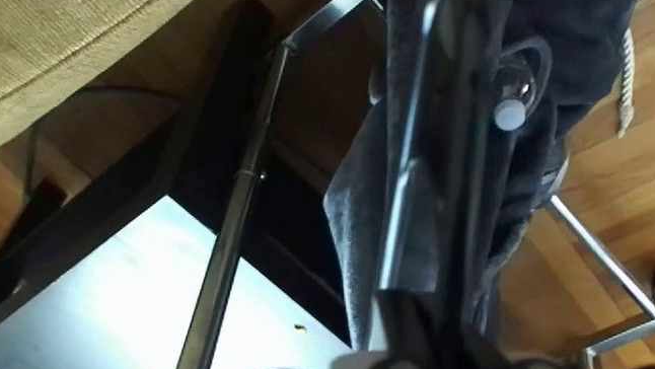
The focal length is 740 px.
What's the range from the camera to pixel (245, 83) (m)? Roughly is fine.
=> Somewhere near 0.87 metres.
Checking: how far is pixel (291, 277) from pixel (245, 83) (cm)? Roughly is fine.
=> Close to 25 centimetres.
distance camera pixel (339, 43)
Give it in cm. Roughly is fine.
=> Approximately 103 centimetres.
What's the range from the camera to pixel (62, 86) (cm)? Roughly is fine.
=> Estimated at 58 centimetres.
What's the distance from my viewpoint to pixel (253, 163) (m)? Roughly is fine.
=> Roughly 0.70 metres from the viewpoint.
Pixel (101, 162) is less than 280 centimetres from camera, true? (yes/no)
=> yes
